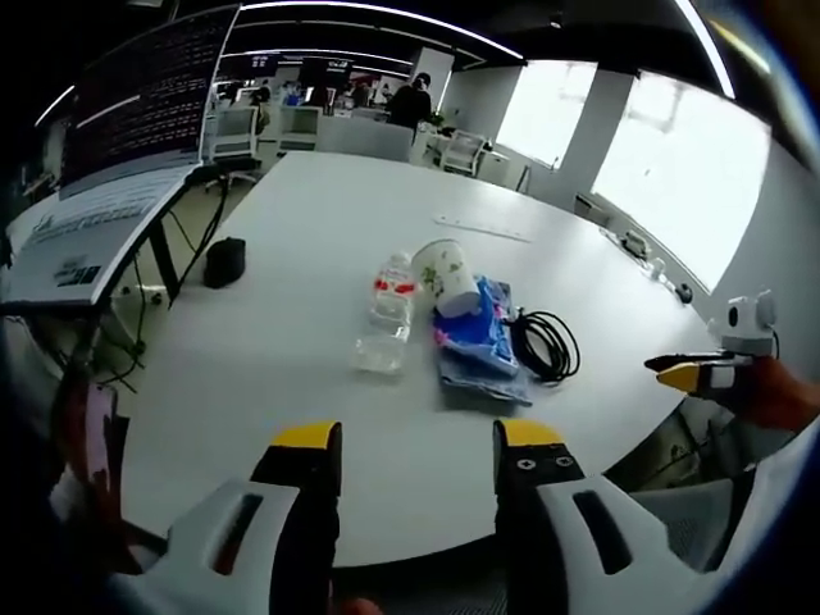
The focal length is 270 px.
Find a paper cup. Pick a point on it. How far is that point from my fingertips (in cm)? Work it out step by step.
Where the fingertips would meet: at (412, 409), depth ≈ 12.4 cm
Paper cup: at (440, 265), depth ≈ 31.3 cm
Ahead = object depth - fingertip depth = 31.3 - 12.4 = 18.9 cm
Right of the fingertips ≈ 2.8 cm
Down from the fingertips ≈ -9.7 cm
Straight-line distance = √(ahead² + right² + down²) = √(18.9² + 2.8² + (-9.7)²) = 21.4 cm
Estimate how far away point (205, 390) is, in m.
0.188
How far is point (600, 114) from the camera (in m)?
2.049
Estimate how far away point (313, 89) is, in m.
2.088
